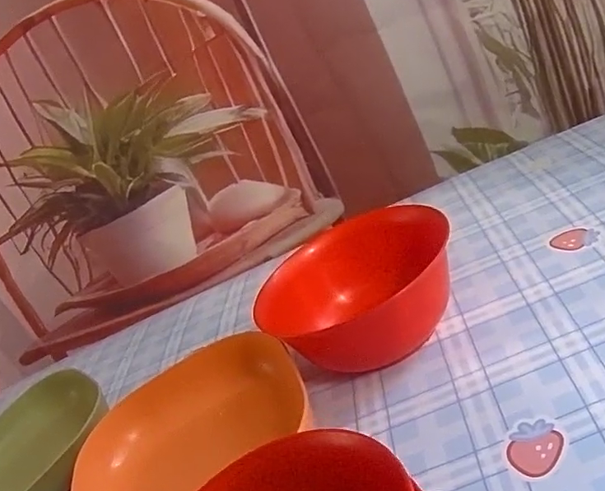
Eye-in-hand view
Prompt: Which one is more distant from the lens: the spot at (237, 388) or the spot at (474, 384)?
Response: It's the spot at (237, 388).

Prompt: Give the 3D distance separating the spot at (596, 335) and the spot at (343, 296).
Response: Around 159 millimeters, point to point.

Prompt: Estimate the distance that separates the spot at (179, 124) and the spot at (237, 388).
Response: Just about 380 millimeters.

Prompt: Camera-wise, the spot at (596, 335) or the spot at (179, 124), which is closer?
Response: The spot at (596, 335), by the look of it.

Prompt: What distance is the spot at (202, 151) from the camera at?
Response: Roughly 673 millimeters from the viewpoint.

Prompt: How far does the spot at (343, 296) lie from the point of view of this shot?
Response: It's about 378 millimeters away.

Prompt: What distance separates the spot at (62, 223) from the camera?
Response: About 704 millimeters.

